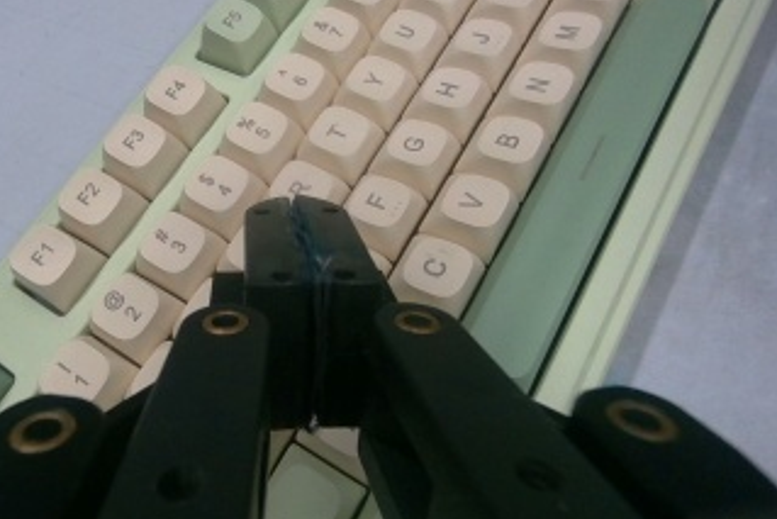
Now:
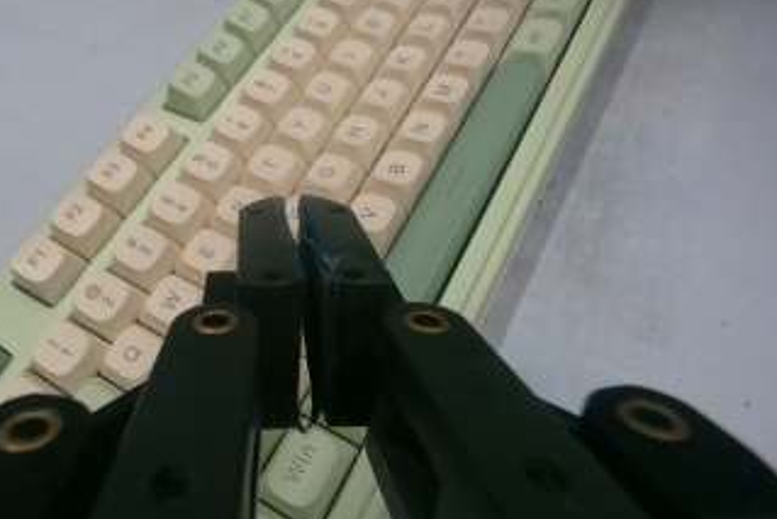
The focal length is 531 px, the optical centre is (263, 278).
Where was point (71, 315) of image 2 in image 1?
[87, 329]
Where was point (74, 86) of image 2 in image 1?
[86, 31]
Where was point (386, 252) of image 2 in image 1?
[494, 252]
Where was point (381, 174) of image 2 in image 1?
[486, 147]
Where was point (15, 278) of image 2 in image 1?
[17, 278]
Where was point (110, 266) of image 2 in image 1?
[135, 266]
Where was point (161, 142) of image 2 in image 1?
[196, 103]
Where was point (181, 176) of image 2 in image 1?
[222, 148]
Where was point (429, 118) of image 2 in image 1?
[550, 71]
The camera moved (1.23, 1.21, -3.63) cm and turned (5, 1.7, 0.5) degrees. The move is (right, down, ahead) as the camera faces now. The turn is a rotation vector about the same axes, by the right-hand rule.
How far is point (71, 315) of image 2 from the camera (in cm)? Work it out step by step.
Same point in image 1: (87, 329)
Lens distortion: small
With the camera's turn undone = (87, 329) rotated by (-5, -1.7, -0.5) degrees = (68, 379)
Parallax in y = 379 - 315 = 64 px
Pixels from centre = 379 - 278 = 101 px
Depth = (focal length * move down - pixels from centre * move ahead) / parallax = (531 * 1.21 - 101 * (-3.63)) / 64 = (642.51 - (-366.63)) / 64 = 1009.14 / 64 = 15.8 cm
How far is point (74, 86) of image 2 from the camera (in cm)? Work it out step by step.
Same point in image 1: (86, 31)
Lens distortion: small
With the camera's turn undone = (86, 31) rotated by (-5, -1.7, -0.5) degrees = (73, 85)
Parallax in x = 73 - 74 = -1 px, too small to triangulate
Estimated depth ~ 27.3 cm
